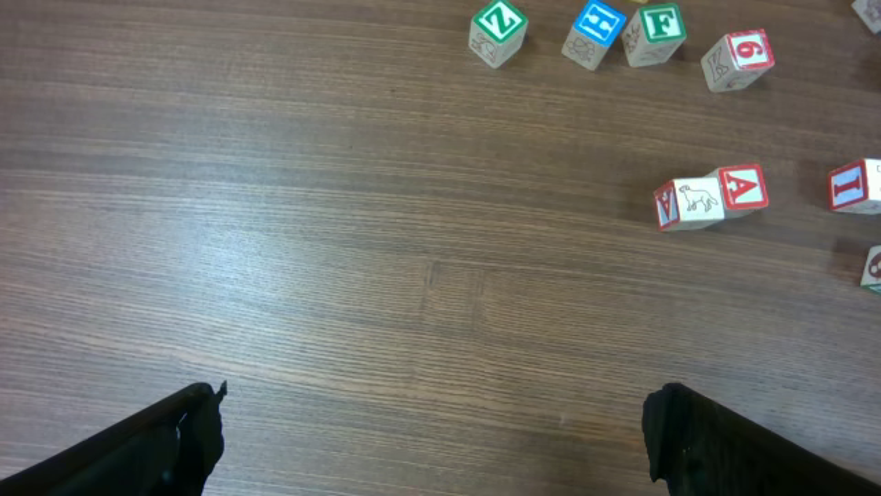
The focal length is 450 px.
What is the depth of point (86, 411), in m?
0.292
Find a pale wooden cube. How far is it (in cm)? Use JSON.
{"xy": [690, 208], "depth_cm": 28.9}
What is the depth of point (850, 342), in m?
0.302
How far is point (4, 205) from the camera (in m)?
0.321
